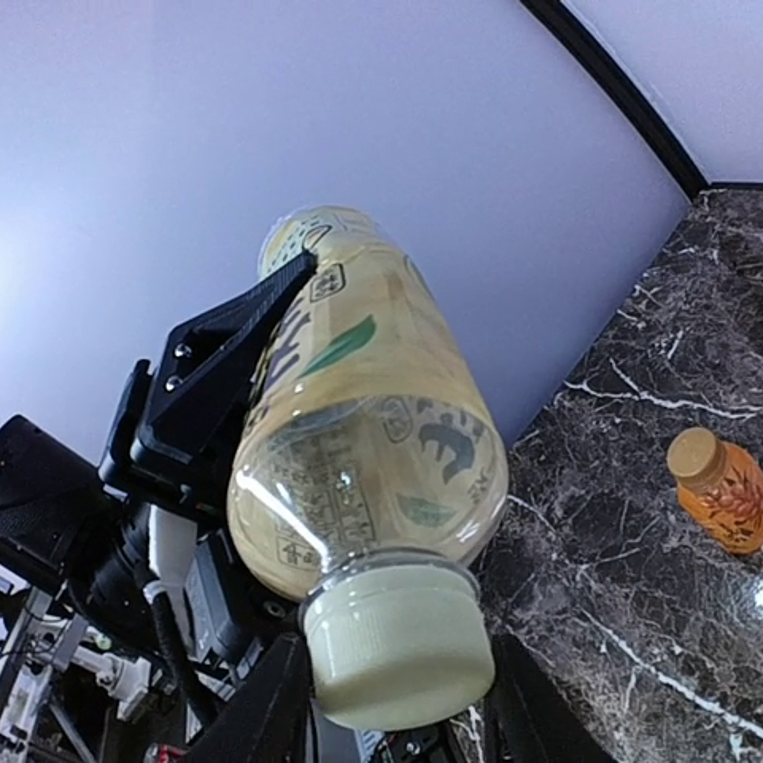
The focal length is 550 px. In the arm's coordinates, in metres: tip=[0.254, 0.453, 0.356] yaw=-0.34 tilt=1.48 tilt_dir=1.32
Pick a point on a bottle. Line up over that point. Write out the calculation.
Bottle: at (367, 491)
Where the gripper would land: (398, 659)
Offset right in the picture ≈ 0.015 m (measured parallel to the ground, though from here the point appears left of the landing spot)
Offset up in the picture ≈ 0.019 m
Picture right, in the arm's axes = (cos(yaw), sin(yaw)) = (cos(-0.34), sin(-0.34)) = (0.943, -0.333)
Picture up, in the arm's axes = (-sin(yaw), cos(yaw)) = (0.333, 0.943)
Move = offset right × picture right + offset up × picture up = 0.015 × (0.943, -0.333) + 0.019 × (0.333, 0.943) = (0.020, 0.013) m
Goal = tip + move = (0.254, 0.453) + (0.020, 0.013) = (0.274, 0.466) m
Length of the move = √(0.020² + 0.013²) = 0.024 m
Already lined up (within 0.02 m)? 0.024 ≥ 0.02, so no
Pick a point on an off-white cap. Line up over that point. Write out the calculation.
Off-white cap: at (399, 642)
Where the gripper would land: (398, 659)
Offset right in the picture ≈ 0.016 m
Offset up in the picture ≈ -0.009 m (measured parallel to the ground, though from here the point appears above the landing spot)
Picture right, in the arm's axes = (cos(yaw), sin(yaw)) = (cos(-0.34), sin(-0.34)) = (0.943, -0.333)
Picture up, in the arm's axes = (-sin(yaw), cos(yaw)) = (0.333, 0.943)
Move = offset right × picture right + offset up × picture up = 0.016 × (0.943, -0.333) + (-0.009) × (0.333, 0.943) = (0.012, -0.014) m
Goal = tip + move = (0.254, 0.453) + (0.012, -0.014) = (0.266, 0.439) m
Length of the move = √(0.012² + (-0.014)²) = 0.018 m
Already lined up (within 0.02 m)? 0.018 < 0.02, so yes
